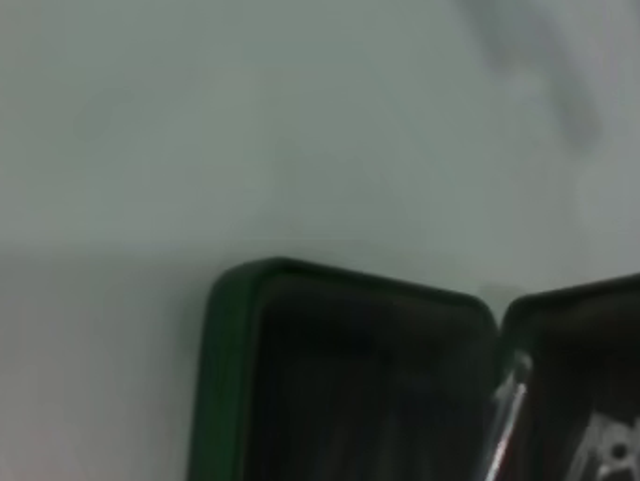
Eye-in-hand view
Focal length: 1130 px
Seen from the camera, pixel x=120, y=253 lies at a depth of 19.8 centimetres.
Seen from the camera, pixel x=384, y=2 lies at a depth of 24.4 centimetres.
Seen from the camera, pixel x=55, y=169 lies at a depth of 19.1 centimetres.
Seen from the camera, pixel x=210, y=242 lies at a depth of 21.0 centimetres.
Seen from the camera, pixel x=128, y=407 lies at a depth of 19.6 centimetres.
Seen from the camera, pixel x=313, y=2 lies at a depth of 23.1 centimetres.
